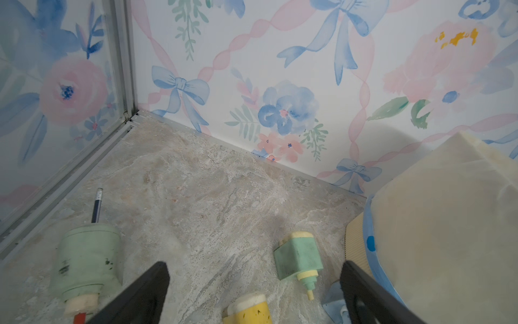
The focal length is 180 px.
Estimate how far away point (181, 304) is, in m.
0.268
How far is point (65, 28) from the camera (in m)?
0.282
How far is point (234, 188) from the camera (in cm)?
43.5
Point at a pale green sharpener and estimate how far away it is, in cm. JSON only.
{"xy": [295, 254], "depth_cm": 30.4}
